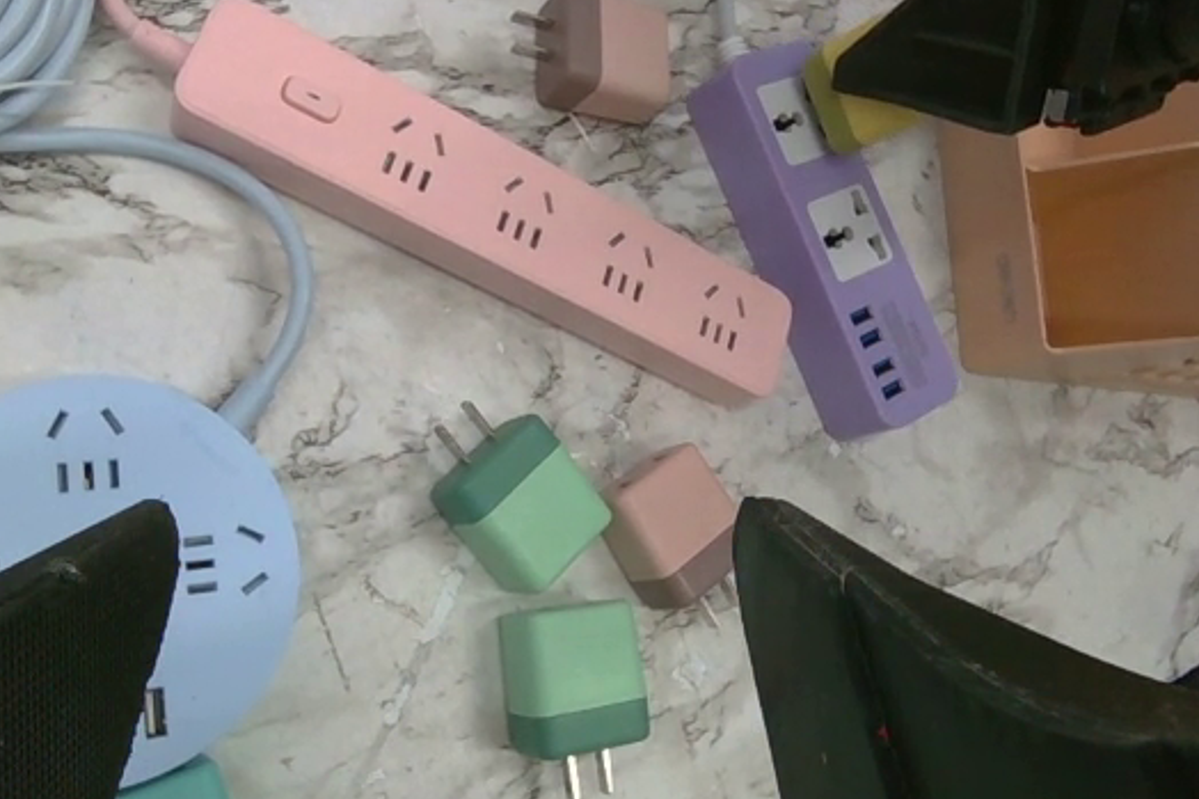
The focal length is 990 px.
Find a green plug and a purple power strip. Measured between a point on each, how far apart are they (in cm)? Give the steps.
Green plug: pixel (570, 658), depth: about 31.3 cm
Purple power strip: pixel (813, 223), depth: about 38.5 cm
Gap in the image plane: about 18.0 cm
Depth gap = 38.5 - 31.3 = 7.2 cm
Distance = sqrt(gap in the image plane^2 + depth gap^2) = sqrt(18.0^2 + 7.2^2) = 19.4 cm
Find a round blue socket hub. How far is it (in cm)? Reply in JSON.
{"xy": [78, 447], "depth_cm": 26.2}
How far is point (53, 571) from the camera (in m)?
0.109
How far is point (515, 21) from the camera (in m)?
0.368
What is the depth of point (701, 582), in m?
0.338
